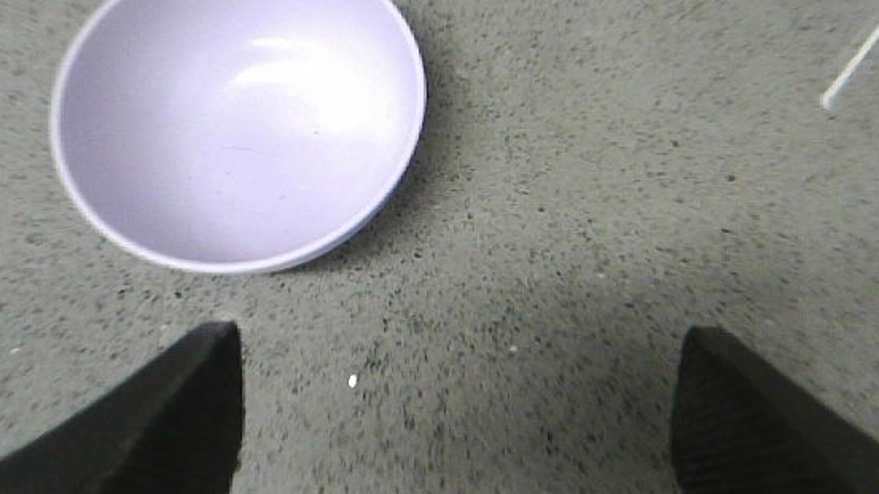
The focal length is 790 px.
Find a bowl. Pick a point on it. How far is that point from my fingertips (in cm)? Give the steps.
Where the fingertips would meet: pixel (465, 382), depth ≈ 12.0 cm
Bowl: pixel (238, 98), depth ≈ 33.9 cm
Ahead = object depth - fingertip depth = 33.9 - 12.0 = 21.9 cm
Right of the fingertips ≈ -9.8 cm
Down from the fingertips ≈ -6.8 cm
Total distance = sqrt(ahead^2 + right^2 + down^2) = sqrt(21.9^2 + (-9.8)^2 + (-6.8)^2) = 24.9 cm
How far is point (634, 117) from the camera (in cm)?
35.1
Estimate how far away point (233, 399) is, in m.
0.11
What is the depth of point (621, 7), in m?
0.37
